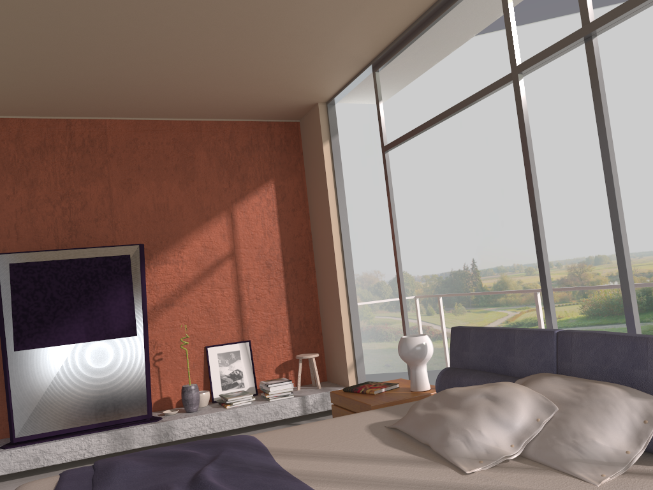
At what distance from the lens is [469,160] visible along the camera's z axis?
21.9 meters

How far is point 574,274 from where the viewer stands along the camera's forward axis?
2060 cm

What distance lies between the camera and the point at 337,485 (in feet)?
6.58

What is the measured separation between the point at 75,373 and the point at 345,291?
2.55 metres

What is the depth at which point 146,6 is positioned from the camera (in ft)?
11.7

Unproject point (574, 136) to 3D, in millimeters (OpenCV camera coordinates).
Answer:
(9129, -3973, 20785)

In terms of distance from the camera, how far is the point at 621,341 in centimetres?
227

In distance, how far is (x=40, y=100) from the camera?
4.93 m

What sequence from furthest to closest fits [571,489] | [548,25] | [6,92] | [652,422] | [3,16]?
1. [548,25]
2. [6,92]
3. [3,16]
4. [652,422]
5. [571,489]

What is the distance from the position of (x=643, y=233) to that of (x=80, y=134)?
65.3 ft

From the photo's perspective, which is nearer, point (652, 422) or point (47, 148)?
point (652, 422)

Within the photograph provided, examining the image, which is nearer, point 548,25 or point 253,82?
point 253,82

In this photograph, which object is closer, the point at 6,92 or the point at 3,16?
the point at 3,16

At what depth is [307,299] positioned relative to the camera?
6120mm

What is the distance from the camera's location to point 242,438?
8.98ft

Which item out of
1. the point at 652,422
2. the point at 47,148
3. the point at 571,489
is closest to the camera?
the point at 571,489

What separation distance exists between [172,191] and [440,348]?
1785 cm

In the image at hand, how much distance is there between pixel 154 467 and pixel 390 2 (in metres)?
3.22

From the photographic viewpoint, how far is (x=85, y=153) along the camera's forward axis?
17.9ft

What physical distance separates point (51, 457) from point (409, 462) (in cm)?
357

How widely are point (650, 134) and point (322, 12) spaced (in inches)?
786

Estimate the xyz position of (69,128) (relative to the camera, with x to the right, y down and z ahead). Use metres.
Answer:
(-2.46, -1.11, 5.41)

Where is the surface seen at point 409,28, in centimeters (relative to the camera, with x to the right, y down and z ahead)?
(62, -164, 428)
